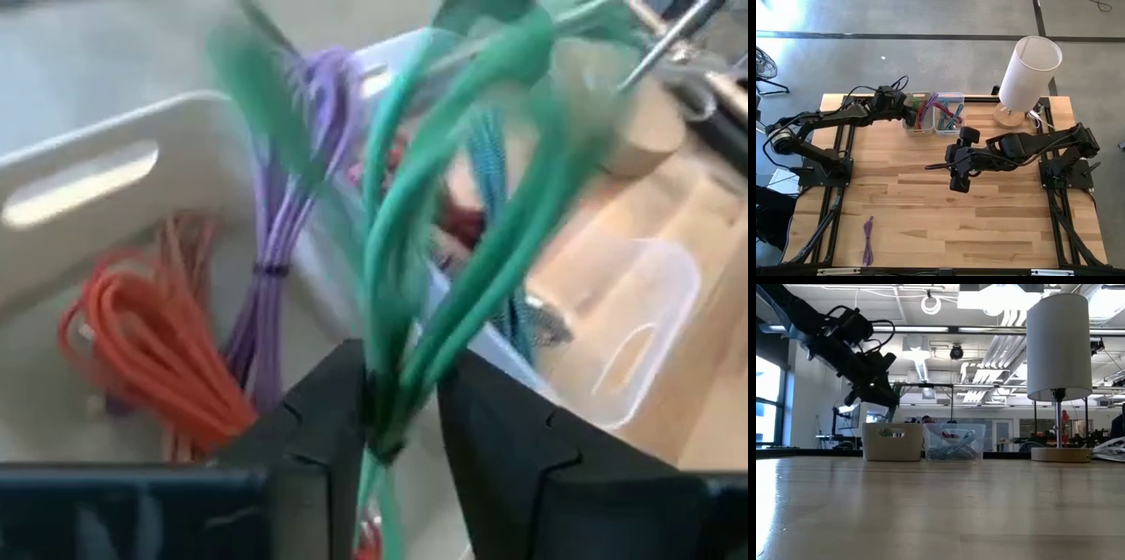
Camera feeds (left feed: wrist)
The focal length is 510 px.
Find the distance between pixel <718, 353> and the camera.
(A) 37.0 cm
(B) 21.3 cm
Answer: A
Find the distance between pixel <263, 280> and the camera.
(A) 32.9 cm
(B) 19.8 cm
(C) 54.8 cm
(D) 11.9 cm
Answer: B
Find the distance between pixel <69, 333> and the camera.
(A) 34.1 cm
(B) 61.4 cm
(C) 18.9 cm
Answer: C
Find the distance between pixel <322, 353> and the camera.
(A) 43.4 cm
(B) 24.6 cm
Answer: B
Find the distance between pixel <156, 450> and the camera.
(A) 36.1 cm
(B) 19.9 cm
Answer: B
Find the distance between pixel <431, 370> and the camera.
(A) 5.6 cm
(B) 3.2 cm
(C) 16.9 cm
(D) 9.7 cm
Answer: D
